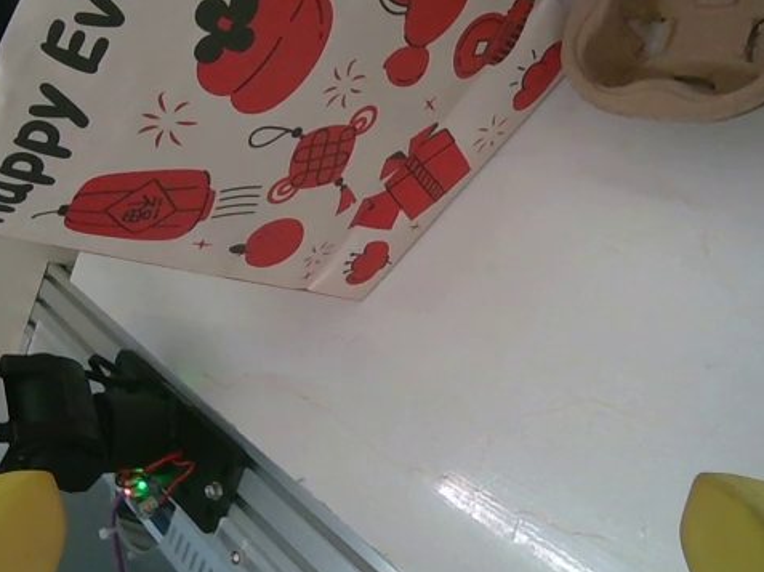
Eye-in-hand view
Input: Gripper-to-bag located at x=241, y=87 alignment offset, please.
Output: 5.1 cm to the left; 3.0 cm up
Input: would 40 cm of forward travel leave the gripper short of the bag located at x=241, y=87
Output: nope
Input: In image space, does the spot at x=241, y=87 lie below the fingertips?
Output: nope
